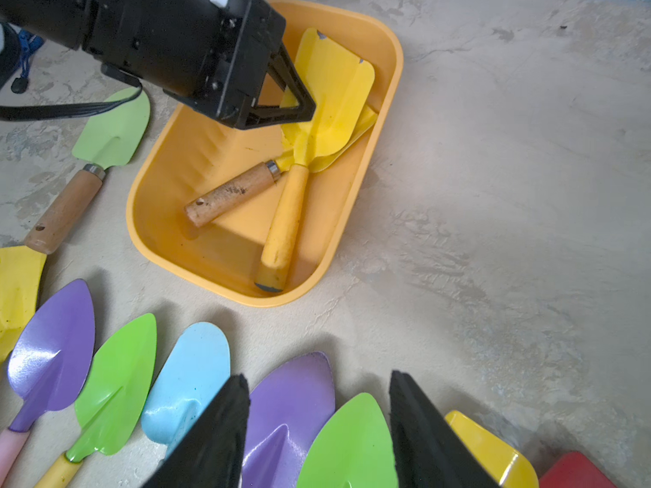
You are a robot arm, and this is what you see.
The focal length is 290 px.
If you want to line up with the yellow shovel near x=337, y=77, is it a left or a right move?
right
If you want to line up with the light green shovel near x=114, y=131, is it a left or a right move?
left
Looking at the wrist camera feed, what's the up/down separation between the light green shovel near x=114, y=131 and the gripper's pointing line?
3.3 cm up
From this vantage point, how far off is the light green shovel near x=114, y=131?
32.8 cm
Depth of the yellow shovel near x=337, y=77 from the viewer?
25.6 cm
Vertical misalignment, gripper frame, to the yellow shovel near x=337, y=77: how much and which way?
8.4 cm up
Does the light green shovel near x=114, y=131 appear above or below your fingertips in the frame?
above
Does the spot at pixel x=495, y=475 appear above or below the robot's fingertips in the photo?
below
